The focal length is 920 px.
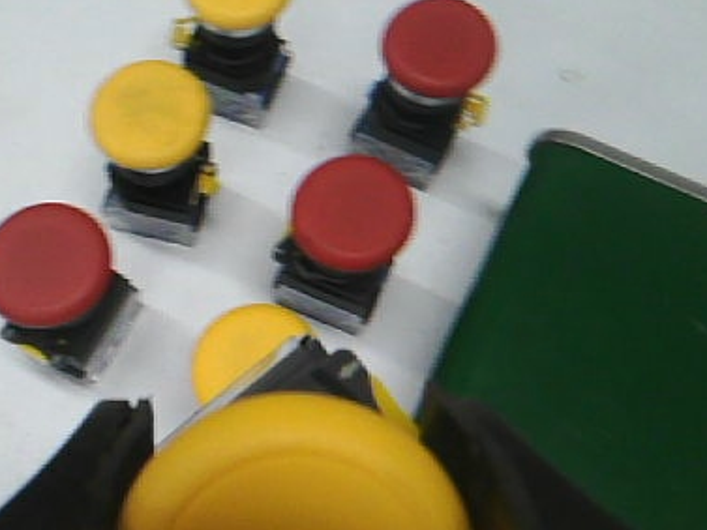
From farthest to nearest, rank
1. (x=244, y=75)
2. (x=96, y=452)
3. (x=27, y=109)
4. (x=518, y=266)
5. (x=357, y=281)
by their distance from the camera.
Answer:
(x=27, y=109) → (x=244, y=75) → (x=357, y=281) → (x=518, y=266) → (x=96, y=452)

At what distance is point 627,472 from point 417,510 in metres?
0.183

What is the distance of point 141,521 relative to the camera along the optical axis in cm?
9.6

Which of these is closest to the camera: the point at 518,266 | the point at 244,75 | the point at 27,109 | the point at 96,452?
the point at 96,452

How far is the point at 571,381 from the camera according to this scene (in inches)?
10.66

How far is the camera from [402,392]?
33.4cm

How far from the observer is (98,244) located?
10.34 inches

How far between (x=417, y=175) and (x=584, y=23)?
0.108 meters

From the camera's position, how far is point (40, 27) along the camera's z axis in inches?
14.57

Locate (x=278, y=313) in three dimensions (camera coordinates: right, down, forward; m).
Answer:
(-0.021, 0.014, 0.261)

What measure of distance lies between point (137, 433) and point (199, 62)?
24.2 cm

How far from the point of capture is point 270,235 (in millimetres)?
349

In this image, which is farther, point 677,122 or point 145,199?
point 677,122

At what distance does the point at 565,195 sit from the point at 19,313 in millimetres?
167

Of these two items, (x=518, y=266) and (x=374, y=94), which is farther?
(x=374, y=94)

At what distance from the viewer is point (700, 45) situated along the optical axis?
0.398 m

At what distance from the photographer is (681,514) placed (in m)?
0.261

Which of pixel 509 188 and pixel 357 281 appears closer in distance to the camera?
pixel 357 281

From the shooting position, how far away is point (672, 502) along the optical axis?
0.262 meters

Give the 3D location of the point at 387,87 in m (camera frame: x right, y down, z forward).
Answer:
(0.011, -0.061, 0.315)

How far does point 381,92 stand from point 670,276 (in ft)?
0.374

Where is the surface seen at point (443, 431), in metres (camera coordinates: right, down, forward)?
(0.011, 0.021, 0.119)
